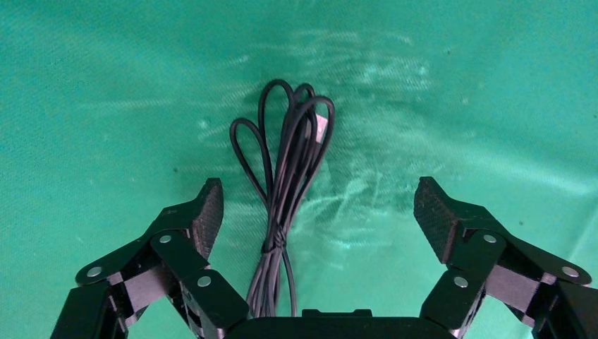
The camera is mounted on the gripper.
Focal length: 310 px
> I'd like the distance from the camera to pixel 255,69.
Measured from the camera, pixel 255,69 is 14.3 cm away.
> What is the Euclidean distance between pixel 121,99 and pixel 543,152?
The distance of pixel 121,99 from pixel 543,152 is about 22.6 cm.
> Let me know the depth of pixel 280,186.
The distance from the camera to pixel 280,186 is 15.6 cm.
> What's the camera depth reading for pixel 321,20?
In this image, the depth of pixel 321,20 is roughly 14.1 cm.
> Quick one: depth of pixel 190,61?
Pixel 190,61 is at a depth of 13.9 cm.
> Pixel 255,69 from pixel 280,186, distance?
Straight-line distance, pixel 255,69 to pixel 280,186: 5.8 cm.
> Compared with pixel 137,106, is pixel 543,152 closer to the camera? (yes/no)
no
